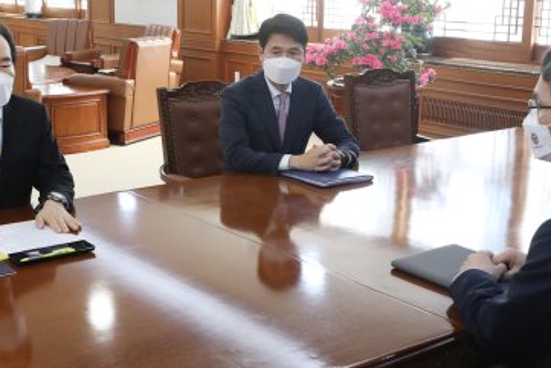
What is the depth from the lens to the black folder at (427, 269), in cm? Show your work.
Opposite edges: (392, 261), (451, 283)
Actual span parallel to the image plane: about 13.8 cm
Apparent span = sqrt((451 - 392)^2 + (283 - 261)^2) = 63 px
Focal length: about 810 px
Depth = focal length * actual span / apparent span = 810 * 13.8 / 63 = 177.4 cm
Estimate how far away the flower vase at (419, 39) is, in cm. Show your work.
Opposite edges: (417, 25), (417, 57)
Actual span parallel to the image plane: about 22.5 cm
Apparent span = 57 - 25 = 32 px
Depth = focal length * actual span / apparent span = 810 * 22.5 / 32 = 569.5 cm
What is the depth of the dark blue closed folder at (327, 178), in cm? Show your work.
Opposite edges: (283, 176), (373, 177)
Actual span parallel to the image plane: about 29.0 cm
Apparent span = sqrt((373 - 283)^2 + (177 - 176)^2) = 90 px
Depth = focal length * actual span / apparent span = 810 * 29.0 / 90 = 261.0 cm
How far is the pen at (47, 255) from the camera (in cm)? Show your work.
Opposite edges: (18, 258), (74, 248)
Actual span parallel to the image plane: about 12.6 cm
Apparent span = sqrt((74 - 18)^2 + (258 - 248)^2) = 57 px
Depth = focal length * actual span / apparent span = 810 * 12.6 / 57 = 179.1 cm
